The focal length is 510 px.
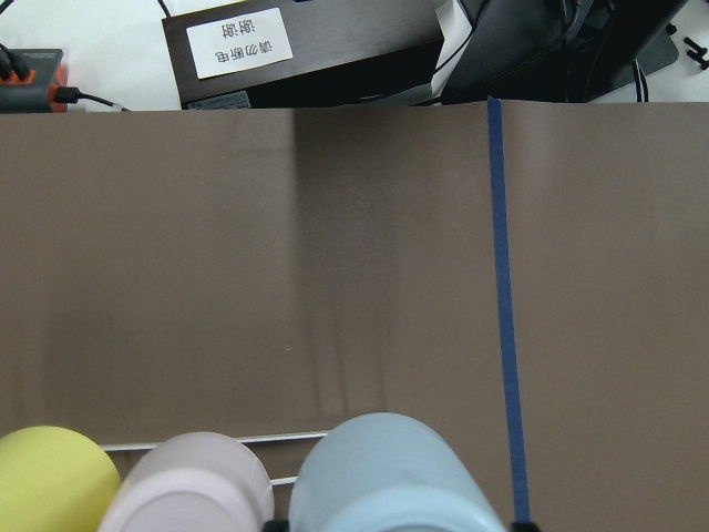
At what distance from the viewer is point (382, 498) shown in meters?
0.14

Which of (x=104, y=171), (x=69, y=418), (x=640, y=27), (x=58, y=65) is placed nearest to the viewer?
(x=69, y=418)

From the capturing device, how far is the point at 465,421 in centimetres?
34.3

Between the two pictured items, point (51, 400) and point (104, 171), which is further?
point (104, 171)

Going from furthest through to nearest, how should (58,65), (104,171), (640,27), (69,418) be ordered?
(58,65) → (640,27) → (104,171) → (69,418)

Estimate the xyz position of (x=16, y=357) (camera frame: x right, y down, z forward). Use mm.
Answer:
(-228, 62, 342)

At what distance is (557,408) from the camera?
347 mm

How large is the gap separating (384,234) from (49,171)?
245 mm

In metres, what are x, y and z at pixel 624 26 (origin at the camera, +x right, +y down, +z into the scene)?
(0.220, -0.196, 0.419)

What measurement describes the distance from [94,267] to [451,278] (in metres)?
0.25

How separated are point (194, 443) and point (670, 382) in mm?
317

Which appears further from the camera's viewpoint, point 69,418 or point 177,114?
point 177,114

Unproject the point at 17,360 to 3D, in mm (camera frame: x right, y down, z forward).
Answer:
(-227, 65, 342)

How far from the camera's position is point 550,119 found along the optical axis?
0.39 meters

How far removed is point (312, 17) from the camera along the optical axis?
17.19 inches

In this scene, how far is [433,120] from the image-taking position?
0.38 m

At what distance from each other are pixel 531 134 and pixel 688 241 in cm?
13.7

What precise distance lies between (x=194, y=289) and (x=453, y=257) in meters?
0.18

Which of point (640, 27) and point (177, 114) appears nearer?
point (177, 114)

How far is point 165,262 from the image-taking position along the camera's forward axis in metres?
0.36

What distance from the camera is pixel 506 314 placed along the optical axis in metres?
0.36

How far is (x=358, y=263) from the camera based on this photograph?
1.186ft
